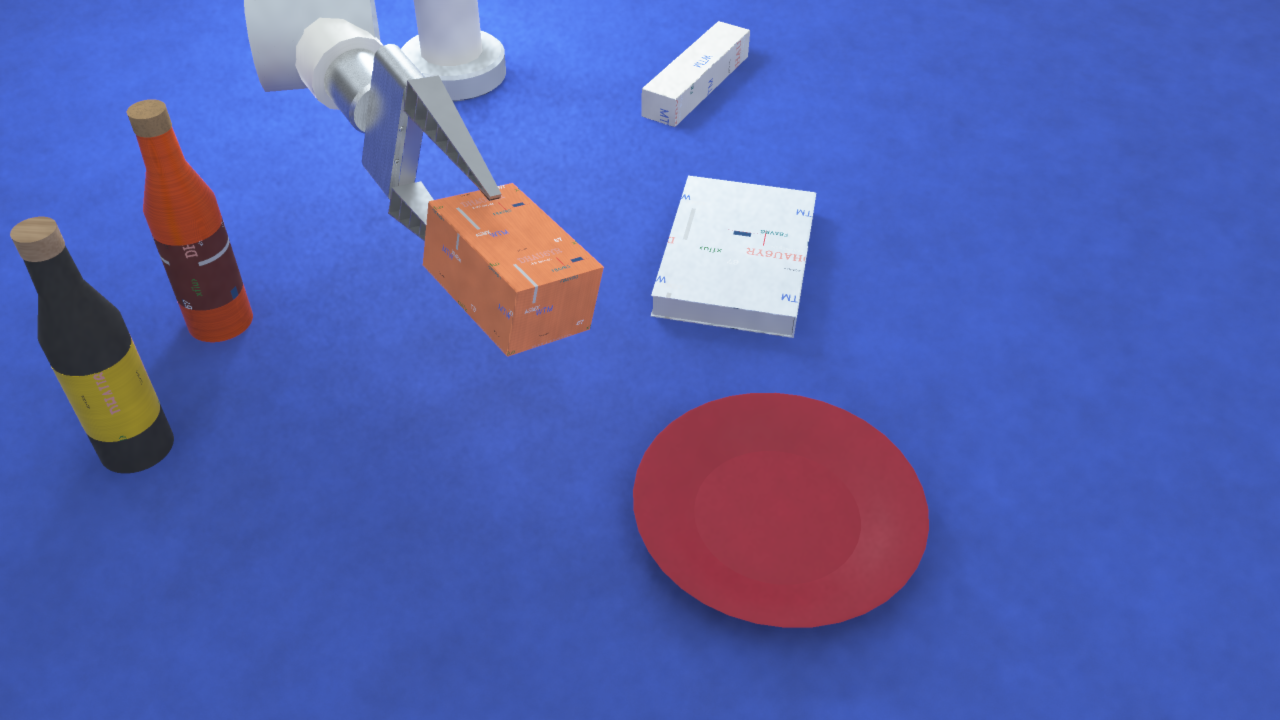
Of the bottle near (x=92, y=355) and the box near (x=695, y=74), the one sitting further away is the box.
In the real scene, the spot at pixel (x=654, y=545) and the spot at pixel (x=688, y=269) are separated by 0.327 m, point to point.
Relative to the camera, the spot at pixel (x=688, y=269) sits at a depth of 1.048 m.
Comparing how far the spot at pixel (x=762, y=135) and the spot at pixel (x=654, y=545) are from the camera, the farther is the spot at pixel (x=762, y=135).
From where the picture was taken, the spot at pixel (x=158, y=403) is about 0.886 m away.
For the spot at pixel (x=75, y=143) versus the spot at pixel (x=297, y=61), the deeper object is the spot at pixel (x=75, y=143).
From the lens, the spot at pixel (x=605, y=531) is about 0.855 m away.
